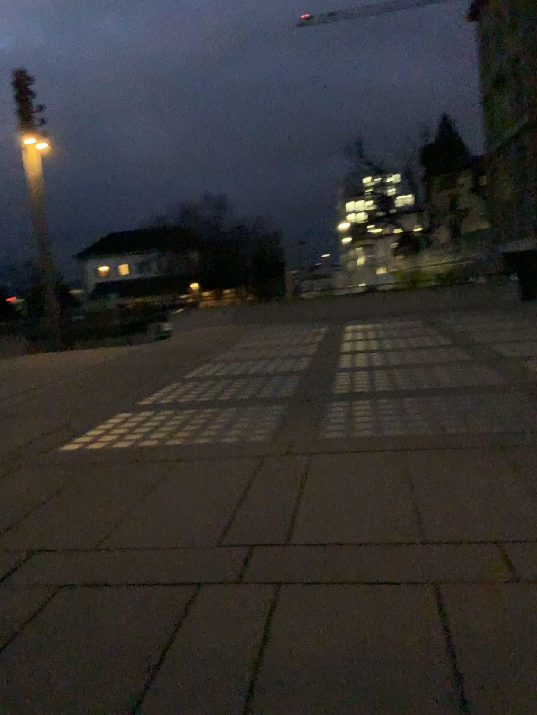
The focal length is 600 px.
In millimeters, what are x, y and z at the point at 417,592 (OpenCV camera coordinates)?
(677, 1099, 2701)

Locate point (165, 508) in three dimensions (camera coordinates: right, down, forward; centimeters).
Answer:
(-68, 106, 399)

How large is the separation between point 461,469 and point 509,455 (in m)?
0.48

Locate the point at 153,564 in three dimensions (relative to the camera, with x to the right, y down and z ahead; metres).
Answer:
(-0.61, 1.15, 3.19)

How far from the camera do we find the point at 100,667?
7.72 feet

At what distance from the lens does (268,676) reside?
222 centimetres

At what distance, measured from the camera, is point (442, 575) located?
2.83 meters

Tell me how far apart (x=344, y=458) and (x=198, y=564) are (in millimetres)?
1866

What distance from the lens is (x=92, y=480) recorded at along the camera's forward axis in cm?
469

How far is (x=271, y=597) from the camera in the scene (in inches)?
109

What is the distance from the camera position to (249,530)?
352 cm

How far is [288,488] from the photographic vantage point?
13.6ft

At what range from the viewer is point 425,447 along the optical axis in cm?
482

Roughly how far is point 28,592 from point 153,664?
1011 mm

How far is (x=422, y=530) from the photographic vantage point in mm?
3316

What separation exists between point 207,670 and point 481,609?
1170 millimetres
